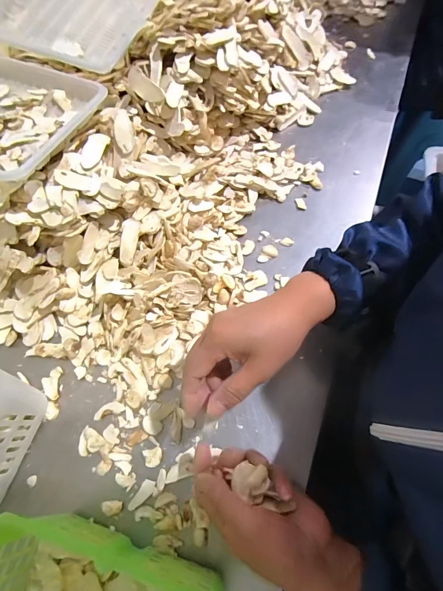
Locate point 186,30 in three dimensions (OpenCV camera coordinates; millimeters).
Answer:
(-51, -385, 472)

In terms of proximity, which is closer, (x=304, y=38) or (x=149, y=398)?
(x=149, y=398)

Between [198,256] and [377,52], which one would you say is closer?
[198,256]

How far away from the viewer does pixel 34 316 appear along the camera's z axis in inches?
17.72

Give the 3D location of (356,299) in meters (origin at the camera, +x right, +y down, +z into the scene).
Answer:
(0.123, 0.004, 0.294)

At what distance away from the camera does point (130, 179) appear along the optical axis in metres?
0.460

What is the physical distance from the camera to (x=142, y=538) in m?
0.340

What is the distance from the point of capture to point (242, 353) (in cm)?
28.8

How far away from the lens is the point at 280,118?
558 mm

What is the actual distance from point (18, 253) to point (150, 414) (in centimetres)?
26.7

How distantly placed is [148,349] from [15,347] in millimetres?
200

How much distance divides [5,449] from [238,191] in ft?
1.463

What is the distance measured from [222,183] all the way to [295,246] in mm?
149

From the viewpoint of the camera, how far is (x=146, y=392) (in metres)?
0.402

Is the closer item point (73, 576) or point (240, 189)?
point (73, 576)

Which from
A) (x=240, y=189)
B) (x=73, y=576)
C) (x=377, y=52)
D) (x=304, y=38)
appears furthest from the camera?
(x=377, y=52)

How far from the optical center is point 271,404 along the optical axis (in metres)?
0.391

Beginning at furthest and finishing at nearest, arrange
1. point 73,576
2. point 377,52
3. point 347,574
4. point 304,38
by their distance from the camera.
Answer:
point 377,52 → point 304,38 → point 73,576 → point 347,574

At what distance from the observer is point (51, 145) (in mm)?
404

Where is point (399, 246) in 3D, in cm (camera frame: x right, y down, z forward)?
(16.8, -4.6, 30.6)

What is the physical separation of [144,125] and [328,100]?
33.7 cm

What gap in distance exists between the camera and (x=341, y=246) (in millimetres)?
353

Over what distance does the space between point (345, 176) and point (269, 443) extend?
40.9cm
